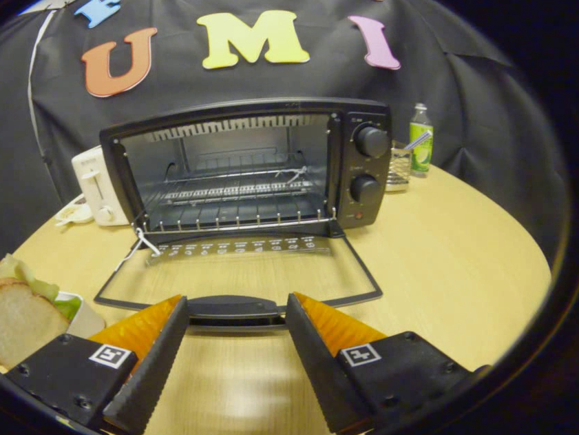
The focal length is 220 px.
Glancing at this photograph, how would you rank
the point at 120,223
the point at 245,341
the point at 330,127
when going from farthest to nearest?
the point at 120,223, the point at 330,127, the point at 245,341

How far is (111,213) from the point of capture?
0.289 metres

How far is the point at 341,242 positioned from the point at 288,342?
16.1 cm

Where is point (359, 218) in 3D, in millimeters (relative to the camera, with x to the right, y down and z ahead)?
(94, 2, 284)

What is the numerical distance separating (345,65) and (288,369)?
86.8 centimetres

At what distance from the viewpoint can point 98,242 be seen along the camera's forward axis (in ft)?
0.886

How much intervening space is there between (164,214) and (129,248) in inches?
3.37

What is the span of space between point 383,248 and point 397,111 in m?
0.704

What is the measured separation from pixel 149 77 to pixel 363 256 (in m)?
0.794

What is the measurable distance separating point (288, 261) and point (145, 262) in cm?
18.7

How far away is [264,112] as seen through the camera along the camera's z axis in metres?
0.196

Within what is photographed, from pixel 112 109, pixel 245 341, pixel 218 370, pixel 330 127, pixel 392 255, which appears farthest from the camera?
pixel 112 109

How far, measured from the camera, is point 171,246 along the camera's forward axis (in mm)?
273

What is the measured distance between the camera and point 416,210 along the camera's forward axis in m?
0.347

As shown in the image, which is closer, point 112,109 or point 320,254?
point 320,254

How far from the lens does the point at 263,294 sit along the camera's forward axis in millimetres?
210

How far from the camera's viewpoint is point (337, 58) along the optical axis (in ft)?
1.799

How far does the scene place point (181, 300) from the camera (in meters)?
0.128

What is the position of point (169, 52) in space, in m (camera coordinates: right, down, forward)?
(-0.344, -0.626, 0.433)

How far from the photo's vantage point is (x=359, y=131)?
0.699ft

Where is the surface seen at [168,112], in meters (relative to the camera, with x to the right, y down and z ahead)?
(-0.123, -0.132, 0.185)

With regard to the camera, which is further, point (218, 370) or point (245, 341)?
point (245, 341)
